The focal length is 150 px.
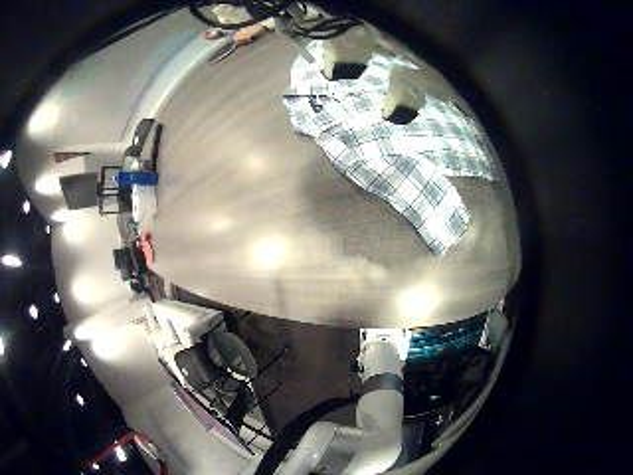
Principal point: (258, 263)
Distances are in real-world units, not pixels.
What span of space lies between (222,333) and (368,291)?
117.4cm

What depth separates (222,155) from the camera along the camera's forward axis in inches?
13.53

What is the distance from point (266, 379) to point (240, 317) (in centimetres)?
97.8

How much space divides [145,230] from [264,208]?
39.54 inches

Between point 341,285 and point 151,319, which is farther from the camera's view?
point 151,319

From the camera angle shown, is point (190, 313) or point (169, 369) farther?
point (169, 369)

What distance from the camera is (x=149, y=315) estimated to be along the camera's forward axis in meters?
2.436

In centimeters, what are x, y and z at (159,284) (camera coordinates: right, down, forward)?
(-231.5, 48.4, 306.6)

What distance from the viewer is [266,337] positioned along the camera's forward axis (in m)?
1.489

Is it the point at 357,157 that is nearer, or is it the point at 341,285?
the point at 357,157

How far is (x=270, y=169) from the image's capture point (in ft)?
0.911

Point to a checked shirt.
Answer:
[396,143]

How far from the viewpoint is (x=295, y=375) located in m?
1.367

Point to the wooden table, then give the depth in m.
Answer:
[260,218], 0.319 m

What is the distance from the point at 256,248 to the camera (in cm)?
34.1

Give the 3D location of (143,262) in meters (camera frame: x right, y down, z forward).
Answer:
(-2.996, -0.031, 3.278)

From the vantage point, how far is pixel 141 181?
1.809 ft

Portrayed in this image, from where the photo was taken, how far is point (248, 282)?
14.92 inches

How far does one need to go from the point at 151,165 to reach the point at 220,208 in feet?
2.192
